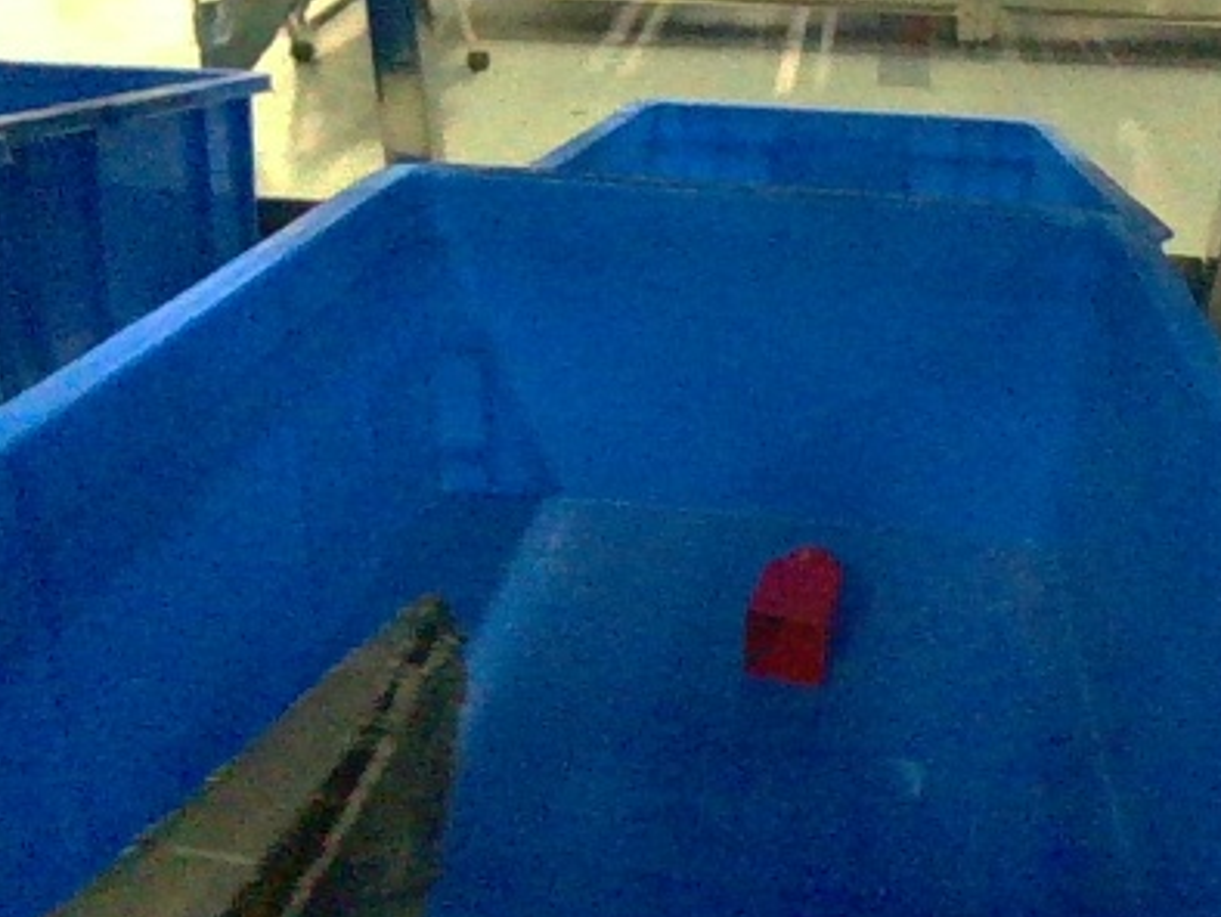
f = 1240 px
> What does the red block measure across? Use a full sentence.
To grasp the red block, the gripper must open about 3.2 cm.
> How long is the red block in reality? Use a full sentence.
The maximum extent of the red block is roughly 5.7 cm.
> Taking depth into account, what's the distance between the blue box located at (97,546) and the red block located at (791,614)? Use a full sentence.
The Euclidean distance from the blue box located at (97,546) to the red block located at (791,614) measures 25.2 cm.
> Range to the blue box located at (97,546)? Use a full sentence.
In this image, the depth of the blue box located at (97,546) is roughly 32.6 cm.
